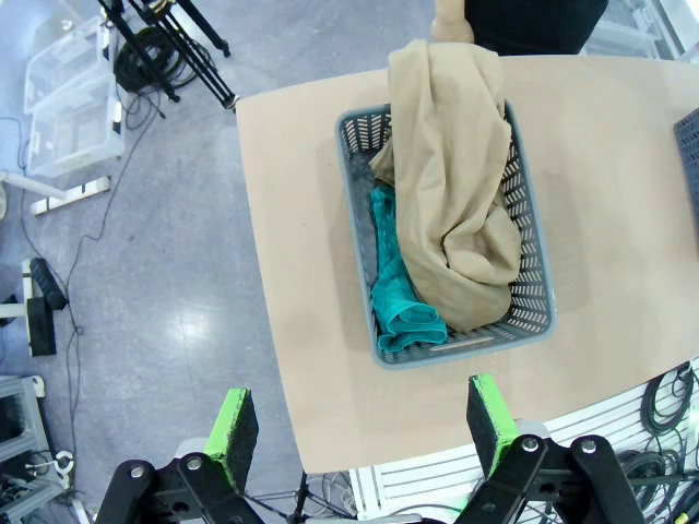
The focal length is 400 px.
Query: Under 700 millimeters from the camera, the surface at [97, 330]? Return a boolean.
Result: false
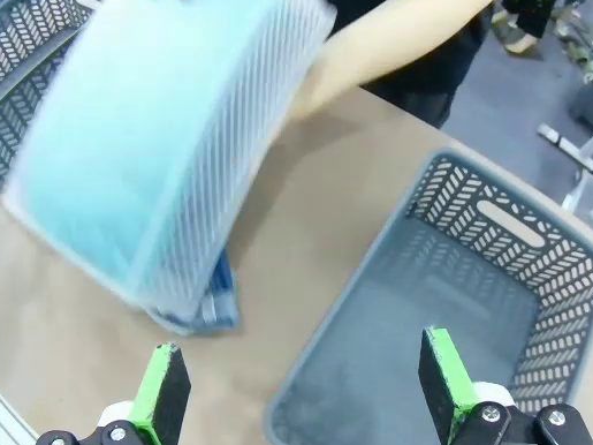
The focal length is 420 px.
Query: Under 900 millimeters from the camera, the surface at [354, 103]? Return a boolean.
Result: true
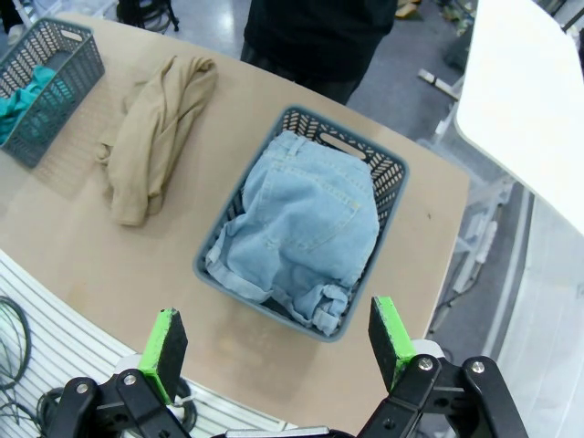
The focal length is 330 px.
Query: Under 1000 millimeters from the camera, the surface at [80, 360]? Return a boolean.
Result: true
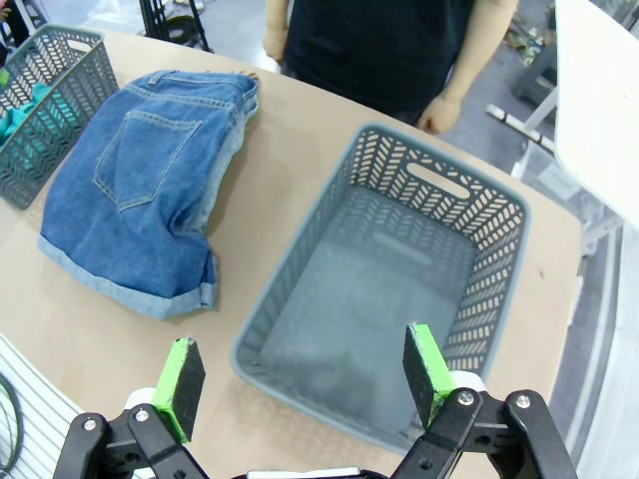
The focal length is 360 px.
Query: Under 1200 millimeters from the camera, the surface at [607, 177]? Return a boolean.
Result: true
